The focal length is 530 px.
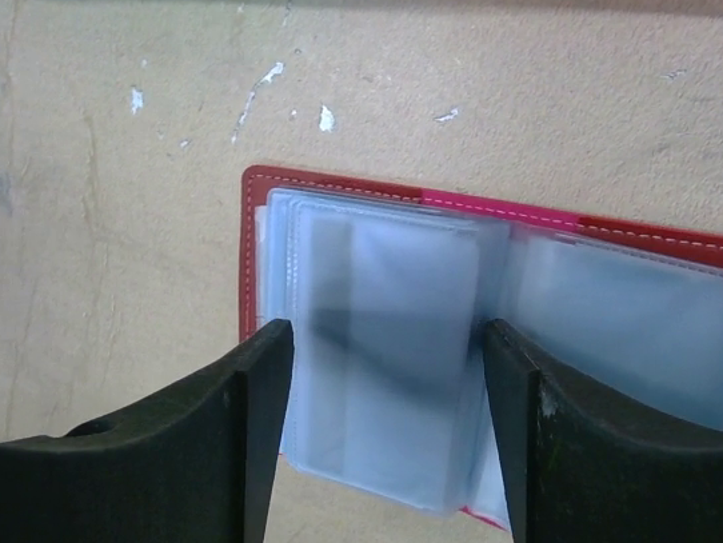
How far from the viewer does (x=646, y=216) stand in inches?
5.07

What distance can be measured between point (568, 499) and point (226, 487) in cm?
5.6

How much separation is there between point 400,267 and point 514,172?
0.040m

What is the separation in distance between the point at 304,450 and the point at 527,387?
9.4 centimetres

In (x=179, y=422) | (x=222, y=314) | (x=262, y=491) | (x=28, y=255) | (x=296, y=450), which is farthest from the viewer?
(x=28, y=255)

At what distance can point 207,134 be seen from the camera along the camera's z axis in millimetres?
173

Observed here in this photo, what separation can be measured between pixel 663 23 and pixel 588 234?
2.05 inches

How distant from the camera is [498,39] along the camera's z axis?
0.131 metres

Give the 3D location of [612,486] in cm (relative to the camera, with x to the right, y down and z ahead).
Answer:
(3.0, 2.6, 6.1)

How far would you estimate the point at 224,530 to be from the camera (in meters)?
0.090

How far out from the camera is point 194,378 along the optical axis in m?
0.102

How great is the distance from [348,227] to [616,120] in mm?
73

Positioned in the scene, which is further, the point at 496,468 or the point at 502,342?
the point at 496,468

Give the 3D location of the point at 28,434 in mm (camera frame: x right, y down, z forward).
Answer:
(-162, 79, 262)

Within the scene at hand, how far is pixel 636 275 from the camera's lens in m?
0.131

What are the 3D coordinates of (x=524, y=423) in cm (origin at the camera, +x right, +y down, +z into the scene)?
(3.3, 3.0, 10.2)

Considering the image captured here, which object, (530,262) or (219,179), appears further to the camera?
(219,179)

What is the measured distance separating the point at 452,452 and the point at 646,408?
0.079 meters

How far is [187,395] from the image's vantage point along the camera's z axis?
0.304ft

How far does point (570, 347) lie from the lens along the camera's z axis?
141 mm

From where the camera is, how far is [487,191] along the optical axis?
143 mm

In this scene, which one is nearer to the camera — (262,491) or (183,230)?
(262,491)

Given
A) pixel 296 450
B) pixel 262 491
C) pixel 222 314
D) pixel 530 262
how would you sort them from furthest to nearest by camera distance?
pixel 222 314, pixel 296 450, pixel 530 262, pixel 262 491
